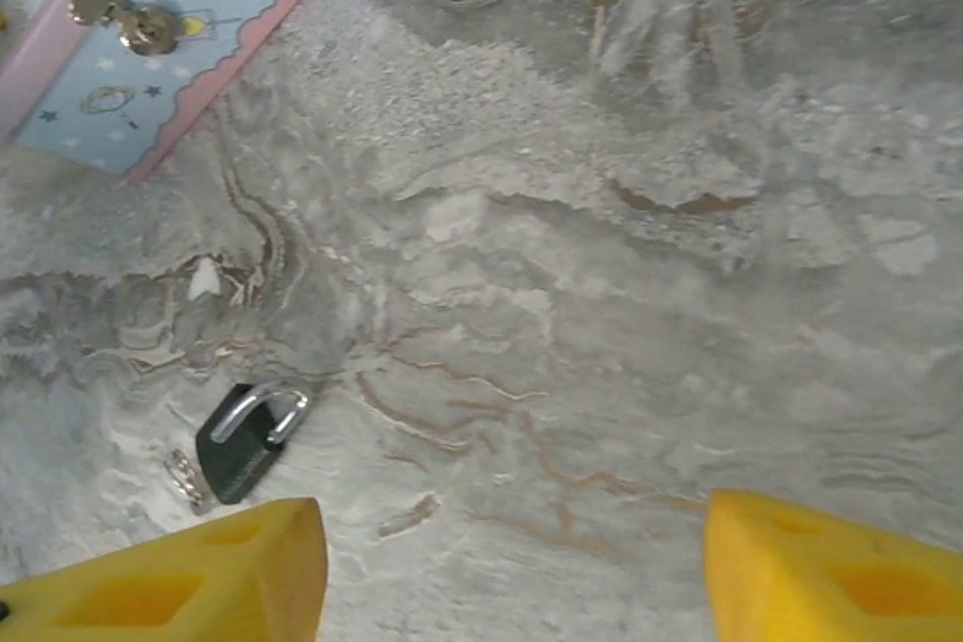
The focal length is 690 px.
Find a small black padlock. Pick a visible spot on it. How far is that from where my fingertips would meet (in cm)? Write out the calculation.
Where the fingertips would meet: pixel (515, 529), depth ≈ 9.3 cm
Small black padlock: pixel (241, 443), depth ≈ 23.8 cm
Ahead = object depth − fingertip depth = 23.8 − 9.3 = 14.5 cm
Right of the fingertips ≈ -9.3 cm
Down from the fingertips ≈ 2.5 cm
Total distance = √(ahead² + right² + down²) = √(14.5² + (-9.3)² + 2.5²) = 17.4 cm
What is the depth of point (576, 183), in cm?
19.6
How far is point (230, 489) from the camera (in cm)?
23.6
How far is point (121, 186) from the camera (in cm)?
35.2
